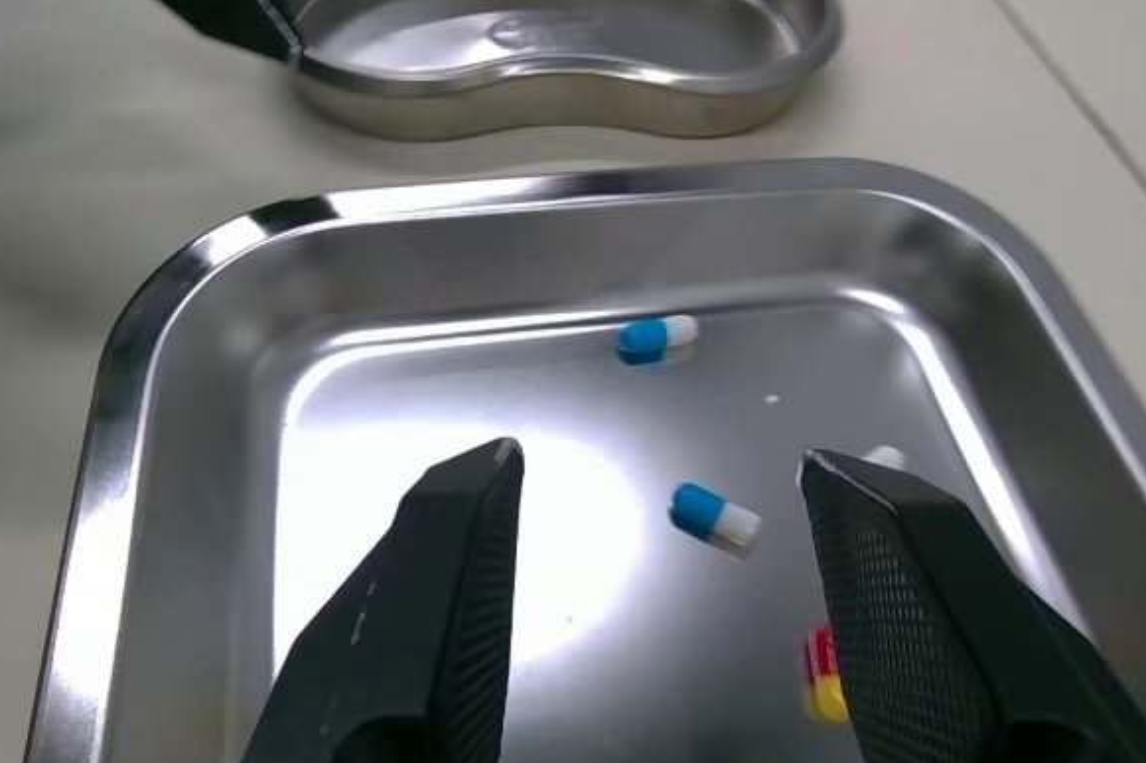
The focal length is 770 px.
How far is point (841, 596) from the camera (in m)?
0.09
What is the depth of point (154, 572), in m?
0.14
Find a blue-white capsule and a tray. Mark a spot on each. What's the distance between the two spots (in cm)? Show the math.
Blue-white capsule: at (703, 515), depth ~ 17.1 cm
Tray: at (342, 340), depth ~ 18.4 cm
Offset across the image ~ 9.3 cm
Depth offset = 18.4 - 17.1 = 1.3 cm
Straight-line distance = sqrt(offset across the image**2 + depth offset**2) = sqrt(9.3**2 + 1.3**2) = 9.4 cm
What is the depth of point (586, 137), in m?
0.23
